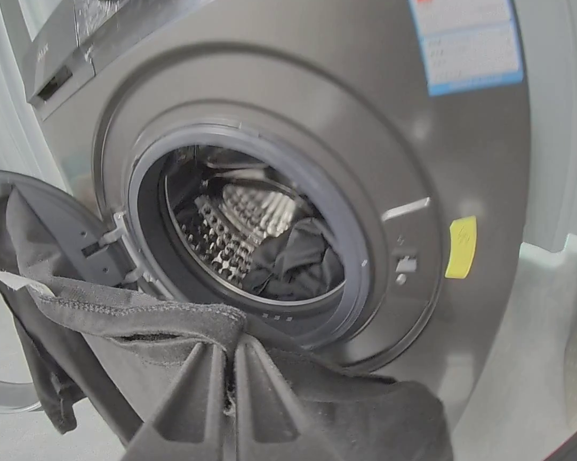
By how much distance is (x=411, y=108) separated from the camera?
17.6cm

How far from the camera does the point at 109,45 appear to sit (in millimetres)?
204

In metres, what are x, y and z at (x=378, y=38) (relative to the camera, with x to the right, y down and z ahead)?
(0.065, -0.121, 0.156)

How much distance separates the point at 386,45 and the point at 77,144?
402 millimetres

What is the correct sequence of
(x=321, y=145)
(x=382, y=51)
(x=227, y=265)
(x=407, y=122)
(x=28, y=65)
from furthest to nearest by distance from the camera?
(x=227, y=265) → (x=28, y=65) → (x=321, y=145) → (x=407, y=122) → (x=382, y=51)

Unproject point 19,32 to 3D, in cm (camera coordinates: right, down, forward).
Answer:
(-121.5, -90.8, 68.3)

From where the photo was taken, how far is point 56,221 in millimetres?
302

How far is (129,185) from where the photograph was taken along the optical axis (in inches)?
12.43

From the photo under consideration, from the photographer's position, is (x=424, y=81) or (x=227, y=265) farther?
(x=227, y=265)

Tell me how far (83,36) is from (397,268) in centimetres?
40.1

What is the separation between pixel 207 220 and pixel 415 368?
0.485m

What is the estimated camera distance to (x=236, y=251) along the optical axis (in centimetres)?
55.9

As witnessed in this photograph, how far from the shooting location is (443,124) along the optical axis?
175 millimetres

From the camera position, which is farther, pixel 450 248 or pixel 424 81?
pixel 450 248

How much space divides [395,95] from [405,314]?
20.7 cm

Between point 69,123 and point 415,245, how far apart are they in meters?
0.450

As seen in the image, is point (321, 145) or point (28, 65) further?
point (28, 65)

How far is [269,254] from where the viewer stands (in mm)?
505

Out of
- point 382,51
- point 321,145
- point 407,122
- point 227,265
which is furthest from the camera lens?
point 227,265

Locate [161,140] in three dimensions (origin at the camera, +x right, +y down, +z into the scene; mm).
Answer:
(-130, -93, 258)

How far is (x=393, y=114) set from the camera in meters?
0.183

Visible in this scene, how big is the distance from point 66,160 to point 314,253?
0.431 meters

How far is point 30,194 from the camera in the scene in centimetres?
27.3
